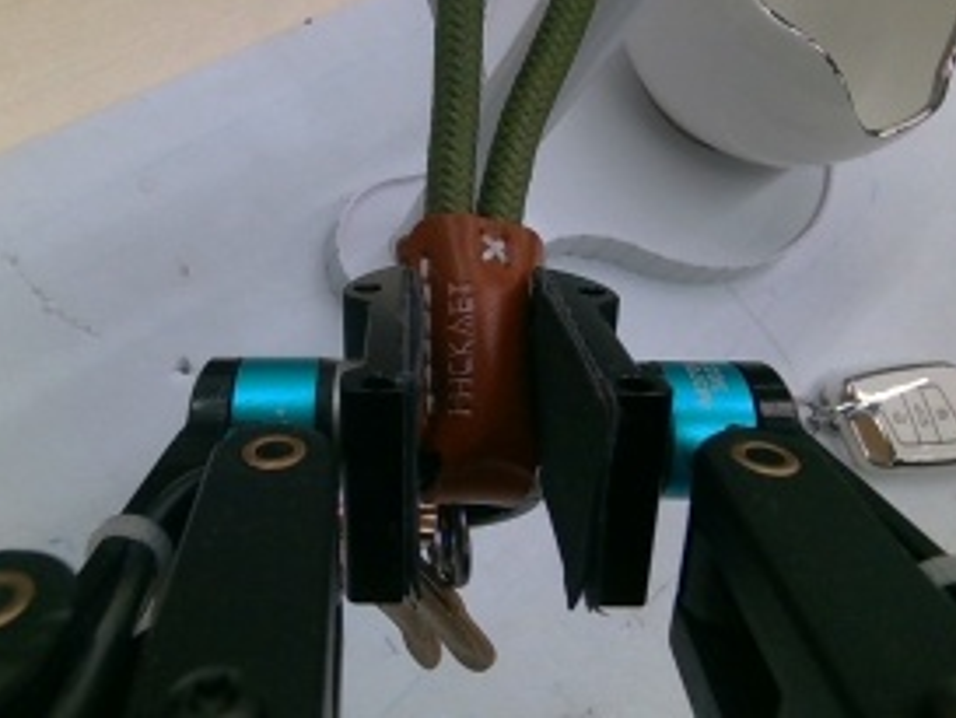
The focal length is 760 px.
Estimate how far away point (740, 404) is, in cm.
8.2
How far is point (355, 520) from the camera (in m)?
0.080
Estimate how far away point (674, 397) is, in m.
0.083
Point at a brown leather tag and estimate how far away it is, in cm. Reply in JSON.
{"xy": [474, 253], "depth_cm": 11.3}
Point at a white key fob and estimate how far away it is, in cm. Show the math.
Pixel: (908, 418)
Endpoints: (905, 366), (911, 463)
Apparent size = √((911 − 905)² + (463 − 366)²) = 97 px
Actual size ≈ 3.8 cm
Distance = focal length × actual size / apparent size = 760 × 3.8 / 97 = 29.8 cm
